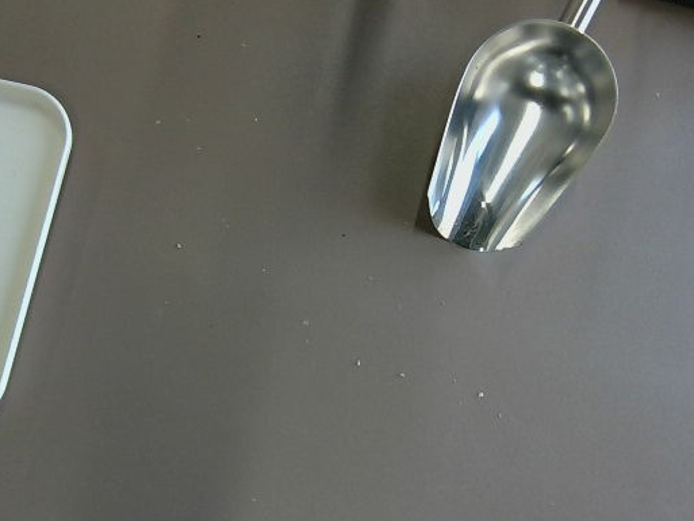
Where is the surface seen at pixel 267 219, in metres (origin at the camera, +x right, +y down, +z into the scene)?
(-0.053, -0.027, 0.410)

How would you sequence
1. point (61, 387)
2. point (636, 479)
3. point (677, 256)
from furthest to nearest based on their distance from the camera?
point (677, 256)
point (636, 479)
point (61, 387)

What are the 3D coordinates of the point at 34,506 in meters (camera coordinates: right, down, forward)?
(-0.189, 0.149, 0.367)

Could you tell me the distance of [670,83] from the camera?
0.46 metres

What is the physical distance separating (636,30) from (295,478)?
0.39 meters

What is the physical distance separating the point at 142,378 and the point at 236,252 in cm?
9.9

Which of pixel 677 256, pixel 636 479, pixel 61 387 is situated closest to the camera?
pixel 61 387

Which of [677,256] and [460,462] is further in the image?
[677,256]

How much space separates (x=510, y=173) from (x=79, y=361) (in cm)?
29.8

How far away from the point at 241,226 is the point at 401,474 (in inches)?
7.41

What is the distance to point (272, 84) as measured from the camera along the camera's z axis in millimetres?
426

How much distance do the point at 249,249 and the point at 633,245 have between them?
0.849ft

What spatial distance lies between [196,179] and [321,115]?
0.309ft

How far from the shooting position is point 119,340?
1.273ft

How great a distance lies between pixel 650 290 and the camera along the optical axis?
42.9 centimetres

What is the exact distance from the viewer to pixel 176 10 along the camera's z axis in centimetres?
42.7

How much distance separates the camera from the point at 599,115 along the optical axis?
0.41 meters

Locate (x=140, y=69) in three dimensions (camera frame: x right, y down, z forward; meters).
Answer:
(-0.139, -0.129, 0.418)

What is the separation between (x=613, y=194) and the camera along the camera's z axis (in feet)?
1.44

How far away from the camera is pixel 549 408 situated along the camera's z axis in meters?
0.41

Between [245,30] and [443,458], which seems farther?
[245,30]

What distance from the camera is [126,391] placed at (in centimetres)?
38.3

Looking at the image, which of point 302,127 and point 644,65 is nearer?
point 302,127
